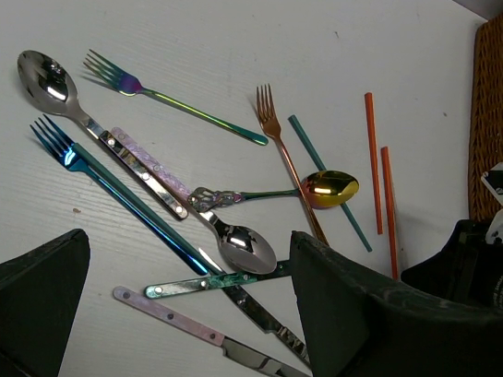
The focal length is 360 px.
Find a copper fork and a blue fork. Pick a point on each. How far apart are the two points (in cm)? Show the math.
Copper fork: at (266, 112), depth ≈ 41.8 cm
Blue fork: at (69, 152), depth ≈ 33.7 cm
Difference across the image ≈ 20.6 cm
Depth difference = 41.8 - 33.7 = 8.1 cm
Distance = sqrt(difference across the image^2 + depth difference^2) = sqrt(20.6^2 + 8.1^2) = 22.1 cm
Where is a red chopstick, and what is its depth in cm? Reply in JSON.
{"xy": [368, 97], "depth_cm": 47.7}
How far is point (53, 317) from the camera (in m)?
0.115
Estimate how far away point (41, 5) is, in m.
0.359
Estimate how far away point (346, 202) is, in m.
0.436
